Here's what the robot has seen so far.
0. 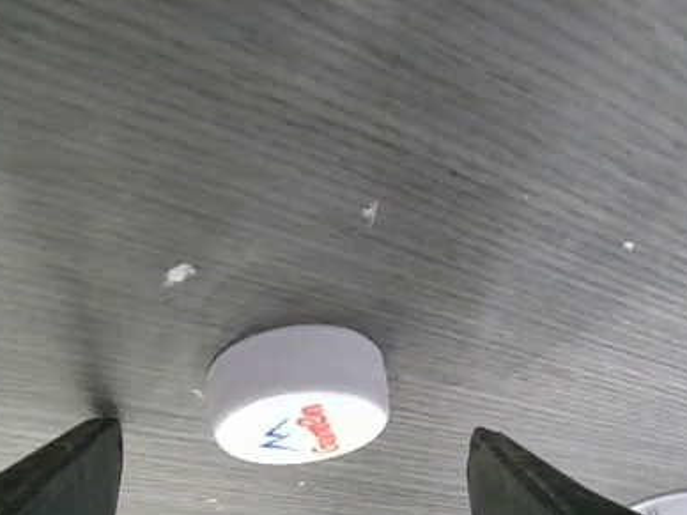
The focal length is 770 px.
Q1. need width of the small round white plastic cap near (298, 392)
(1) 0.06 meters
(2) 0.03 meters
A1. 2

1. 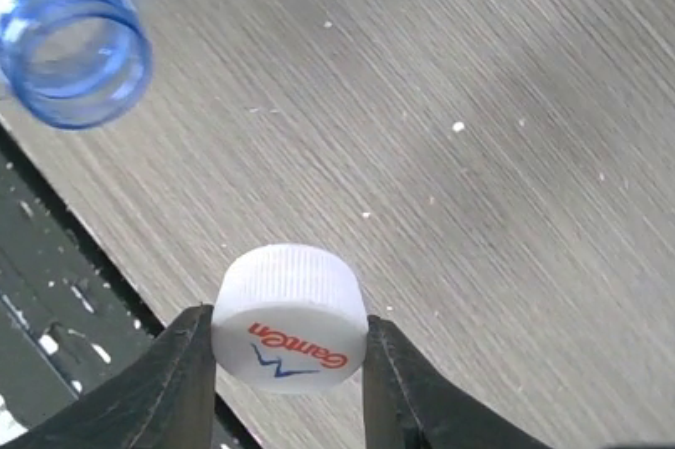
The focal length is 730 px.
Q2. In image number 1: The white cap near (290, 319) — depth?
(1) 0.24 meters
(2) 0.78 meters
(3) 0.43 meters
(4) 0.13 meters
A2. 4

